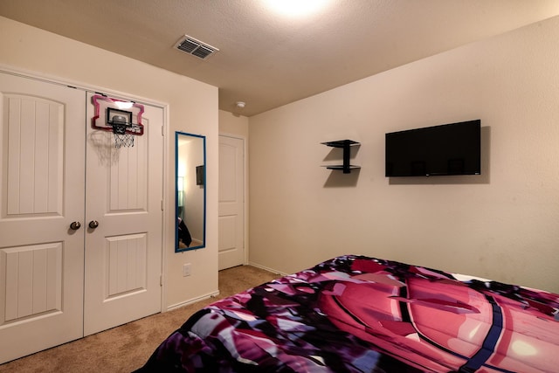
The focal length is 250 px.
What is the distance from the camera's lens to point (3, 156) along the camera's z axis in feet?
6.10

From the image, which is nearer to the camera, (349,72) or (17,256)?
(17,256)

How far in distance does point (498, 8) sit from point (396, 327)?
2202 mm

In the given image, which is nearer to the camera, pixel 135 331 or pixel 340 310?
pixel 340 310

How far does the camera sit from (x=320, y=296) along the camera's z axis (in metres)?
1.34

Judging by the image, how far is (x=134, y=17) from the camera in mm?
1879

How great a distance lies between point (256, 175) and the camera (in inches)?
165

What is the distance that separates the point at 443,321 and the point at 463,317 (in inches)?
4.4

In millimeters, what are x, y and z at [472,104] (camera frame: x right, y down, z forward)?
(1651, -704, 2176)

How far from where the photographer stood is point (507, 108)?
2023 millimetres

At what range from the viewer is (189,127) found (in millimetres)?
2838

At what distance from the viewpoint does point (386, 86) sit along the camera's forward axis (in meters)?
2.68

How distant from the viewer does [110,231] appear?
2312mm

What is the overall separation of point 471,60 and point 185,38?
2.43 m

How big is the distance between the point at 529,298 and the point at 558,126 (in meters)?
1.33

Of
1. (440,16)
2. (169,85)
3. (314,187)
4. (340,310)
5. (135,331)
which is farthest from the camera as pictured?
(314,187)

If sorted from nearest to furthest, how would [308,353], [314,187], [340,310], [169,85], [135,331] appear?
[308,353] → [340,310] → [135,331] → [169,85] → [314,187]

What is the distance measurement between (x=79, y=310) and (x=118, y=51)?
230 cm

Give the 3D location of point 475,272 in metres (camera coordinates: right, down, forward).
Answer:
(1.66, 0.73, 2.15)

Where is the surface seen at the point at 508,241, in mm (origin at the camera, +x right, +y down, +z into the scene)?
(1816, 436, 2010)

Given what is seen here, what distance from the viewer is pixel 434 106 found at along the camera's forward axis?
2.38 meters

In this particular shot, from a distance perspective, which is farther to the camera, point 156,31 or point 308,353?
point 156,31

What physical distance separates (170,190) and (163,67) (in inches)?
50.0
